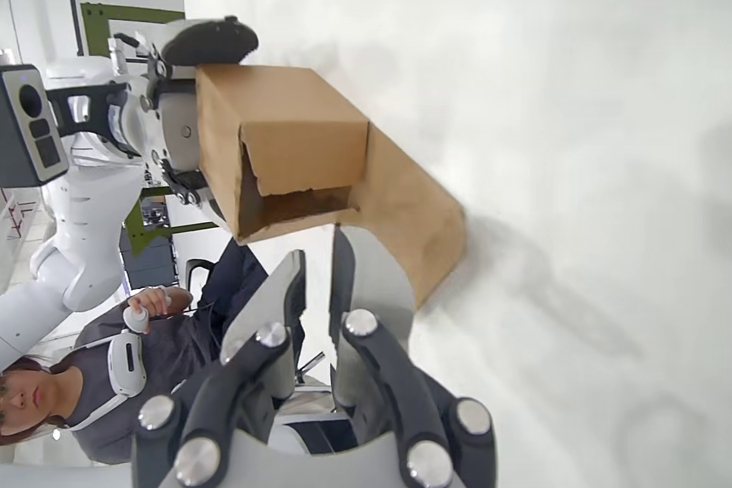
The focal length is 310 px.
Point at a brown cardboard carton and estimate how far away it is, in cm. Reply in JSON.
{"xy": [291, 158], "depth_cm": 16.8}
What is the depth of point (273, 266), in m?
0.399
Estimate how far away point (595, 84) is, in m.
0.086
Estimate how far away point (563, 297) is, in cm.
10.9
